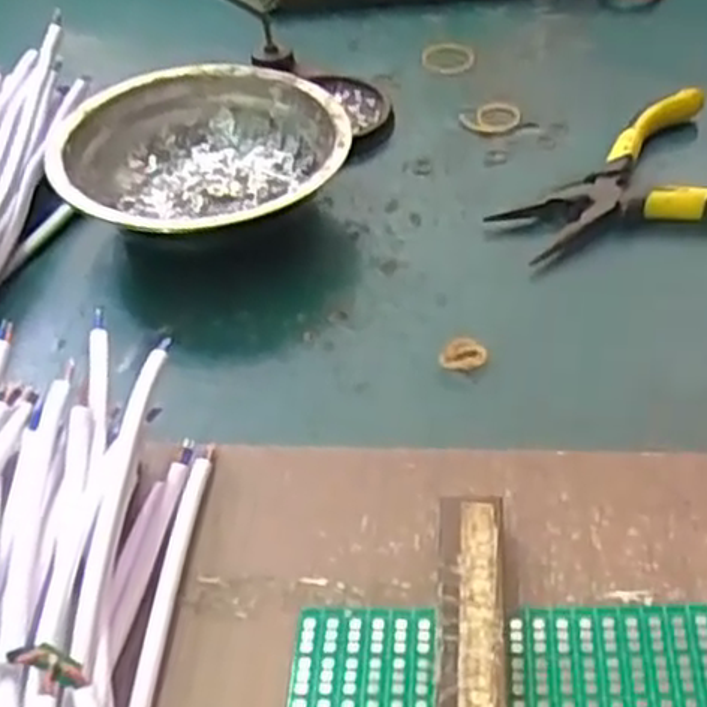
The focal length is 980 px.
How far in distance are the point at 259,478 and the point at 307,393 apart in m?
0.054

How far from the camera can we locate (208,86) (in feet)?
1.617

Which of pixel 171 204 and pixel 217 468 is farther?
pixel 171 204

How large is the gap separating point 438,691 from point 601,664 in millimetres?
52

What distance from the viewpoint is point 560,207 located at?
0.452 m

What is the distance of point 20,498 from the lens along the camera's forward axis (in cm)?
31.2

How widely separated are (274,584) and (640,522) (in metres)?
0.123

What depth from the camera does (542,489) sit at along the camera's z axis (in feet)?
1.099

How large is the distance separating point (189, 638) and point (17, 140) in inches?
10.30

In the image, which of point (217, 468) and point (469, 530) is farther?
point (217, 468)

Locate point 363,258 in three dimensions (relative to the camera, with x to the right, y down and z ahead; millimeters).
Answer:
(6, -43, 449)

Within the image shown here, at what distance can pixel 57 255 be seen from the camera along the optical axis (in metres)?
0.452

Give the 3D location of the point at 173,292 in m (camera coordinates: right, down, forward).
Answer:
(-0.075, -0.026, 0.429)

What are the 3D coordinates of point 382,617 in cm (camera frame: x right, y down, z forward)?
(1.0, 8.2, 30.7)

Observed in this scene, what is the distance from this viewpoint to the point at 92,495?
312 millimetres

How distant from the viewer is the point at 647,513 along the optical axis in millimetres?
327

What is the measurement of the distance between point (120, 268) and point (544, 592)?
24.0 cm

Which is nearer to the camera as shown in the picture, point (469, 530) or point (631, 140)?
point (469, 530)

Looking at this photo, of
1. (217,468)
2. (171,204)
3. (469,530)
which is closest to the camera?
(469,530)

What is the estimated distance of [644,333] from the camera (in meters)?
0.400

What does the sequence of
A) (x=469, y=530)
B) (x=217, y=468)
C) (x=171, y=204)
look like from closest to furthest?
(x=469, y=530), (x=217, y=468), (x=171, y=204)

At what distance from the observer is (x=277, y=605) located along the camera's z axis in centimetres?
31.3

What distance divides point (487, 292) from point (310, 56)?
20.8 centimetres
